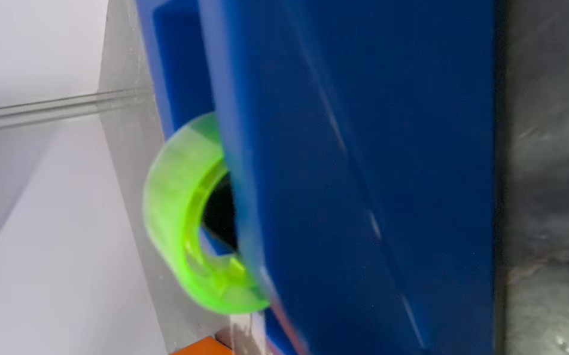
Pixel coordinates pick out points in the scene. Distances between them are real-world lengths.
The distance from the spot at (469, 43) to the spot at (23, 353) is 92.2 cm.
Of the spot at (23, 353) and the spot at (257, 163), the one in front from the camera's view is the spot at (257, 163).
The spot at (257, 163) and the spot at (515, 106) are 6.5 cm apart.
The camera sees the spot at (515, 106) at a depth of 8.9 cm.
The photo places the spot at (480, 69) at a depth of 8.2 cm.
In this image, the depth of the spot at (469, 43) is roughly 7.9 cm.
